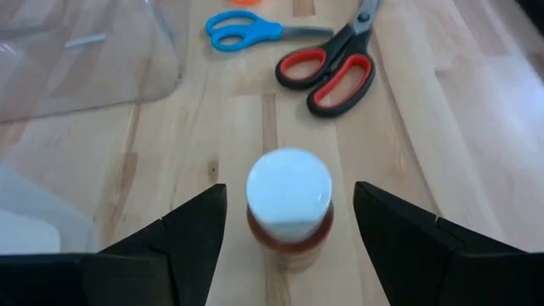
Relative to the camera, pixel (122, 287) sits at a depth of 4.2 cm.
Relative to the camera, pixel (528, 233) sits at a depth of 16.2 cm.
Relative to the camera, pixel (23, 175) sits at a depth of 21.7 cm.
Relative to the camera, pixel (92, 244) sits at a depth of 18.4 cm.
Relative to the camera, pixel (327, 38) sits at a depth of 25.5 cm.
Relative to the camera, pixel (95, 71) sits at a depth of 26.4 cm.
